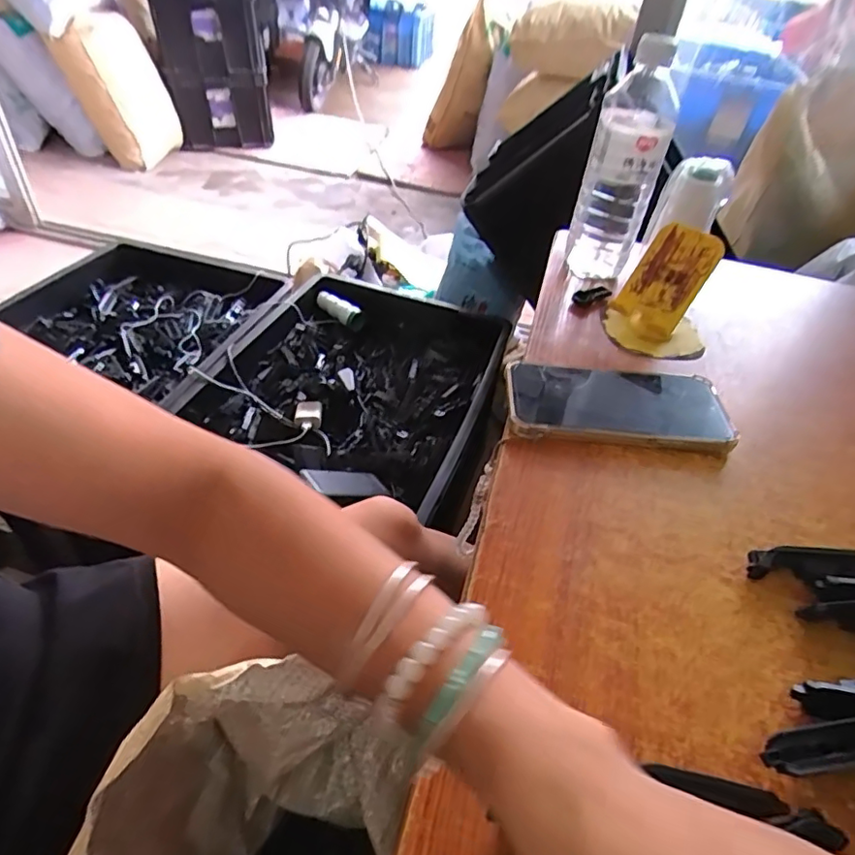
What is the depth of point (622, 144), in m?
0.52
